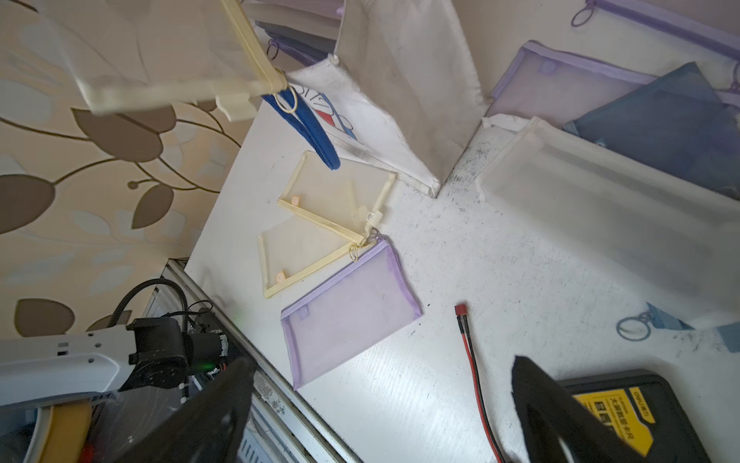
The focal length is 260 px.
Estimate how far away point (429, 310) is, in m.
0.34
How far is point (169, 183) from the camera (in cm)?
63.9
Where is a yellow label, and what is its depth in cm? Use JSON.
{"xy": [607, 404], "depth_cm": 22.6}
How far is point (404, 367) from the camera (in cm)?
33.4
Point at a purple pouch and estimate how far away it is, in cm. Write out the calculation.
Location: (363, 304)
Endpoints: (322, 283), (363, 350)
Span in pixels = sqrt((363 - 322)^2 + (350 - 283)^2) = 79 px
Physical span: about 11.7 cm
Depth = focal length * physical span / span in pixels = 260 * 11.7 / 79 = 38.5 cm
